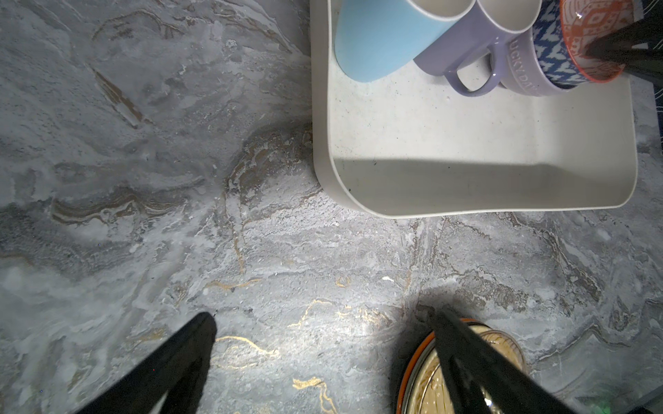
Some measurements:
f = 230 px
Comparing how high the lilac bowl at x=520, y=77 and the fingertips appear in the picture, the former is higher.
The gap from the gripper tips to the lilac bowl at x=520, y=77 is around 33.5 centimetres.
